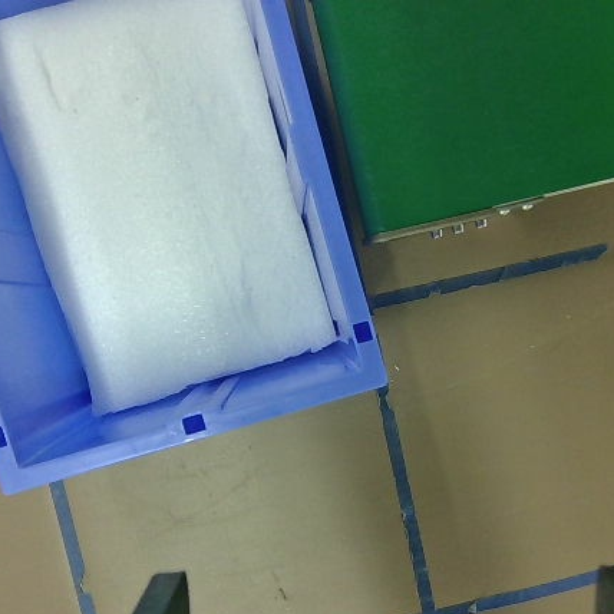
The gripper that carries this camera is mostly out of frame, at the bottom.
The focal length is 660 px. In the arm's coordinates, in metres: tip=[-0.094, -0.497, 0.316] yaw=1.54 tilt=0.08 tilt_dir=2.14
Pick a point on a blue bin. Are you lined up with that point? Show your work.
Blue bin: pixel (13, 343)
Spot straight below the gripper: (323, 401)
Error right in the image ≈ -0.173 m
Error up in the image ≈ 0.049 m
Image right, in the arm's axes = (cos(yaw), sin(yaw)) = (cos(1.54), sin(1.54)) = (0.031, 1.000)
Image up, in the arm's axes = (-sin(yaw), cos(yaw)) = (-1.000, 0.031)
Move = error right × image right + error up × image up = -0.173 × (0.031, 1.000) + 0.049 × (-1.000, 0.031) = (-0.054, -0.171) m
Goal = tip + move = (-0.094, -0.497) + (-0.054, -0.171) = (-0.148, -0.668) m
Length of the move = √((-0.054)² + (-0.171)²) = 0.179 m
Lined up (within 0.02 m)? 0.179 ≥ 0.02, so no
